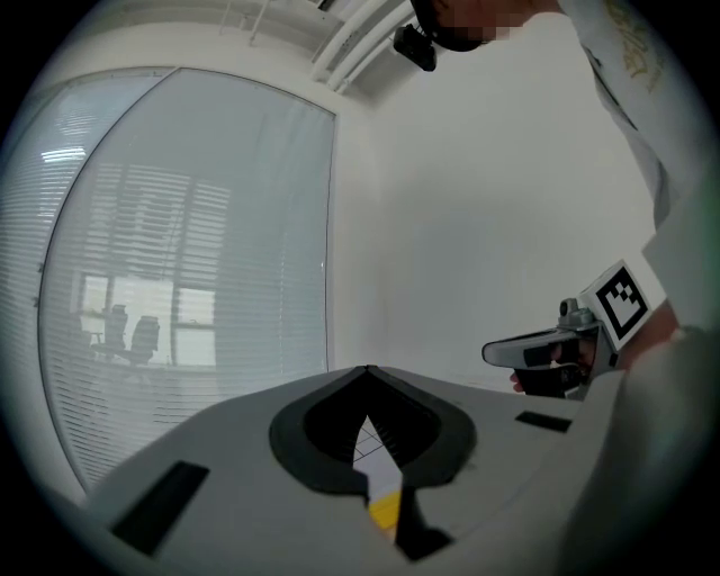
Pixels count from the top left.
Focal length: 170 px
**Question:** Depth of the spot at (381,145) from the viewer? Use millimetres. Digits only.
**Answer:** 936

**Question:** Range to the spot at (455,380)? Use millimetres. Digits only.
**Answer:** 487

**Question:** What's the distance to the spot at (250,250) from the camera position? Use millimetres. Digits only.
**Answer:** 474

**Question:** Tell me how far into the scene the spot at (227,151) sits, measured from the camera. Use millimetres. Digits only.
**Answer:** 432

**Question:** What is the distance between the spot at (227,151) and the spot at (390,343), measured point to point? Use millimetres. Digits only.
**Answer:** 1034

